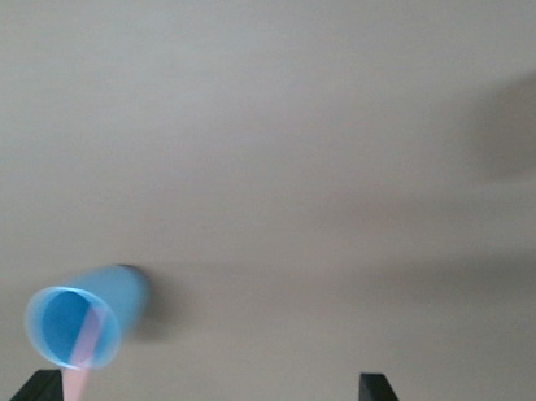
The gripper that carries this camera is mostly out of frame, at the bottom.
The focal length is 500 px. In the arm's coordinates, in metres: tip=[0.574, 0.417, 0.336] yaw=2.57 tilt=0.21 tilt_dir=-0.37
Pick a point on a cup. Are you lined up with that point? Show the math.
Cup: pixel (85, 318)
Going straight down, the gripper lands at: (306, 208)
Offset right in the picture ≈ -0.220 m
Offset up in the picture ≈ -0.111 m
Picture right, in the arm's axes = (cos(yaw), sin(yaw)) = (cos(2.57), sin(2.57)) = (-0.841, 0.541)
Picture up, in the arm's axes = (-sin(yaw), cos(yaw)) = (-0.541, -0.841)
Move = offset right · picture right + offset up · picture up = -0.220 · (-0.841, 0.541) + (-0.111) · (-0.541, -0.841) = (0.245, -0.026) m
Goal = tip + move = (0.574, 0.417) + (0.245, -0.026) = (0.819, 0.391) m
Distance to move = √(0.245² + (-0.026)²) = 0.246 m
Lined up (within 0.02 m)? 0.246 ≥ 0.02, so no
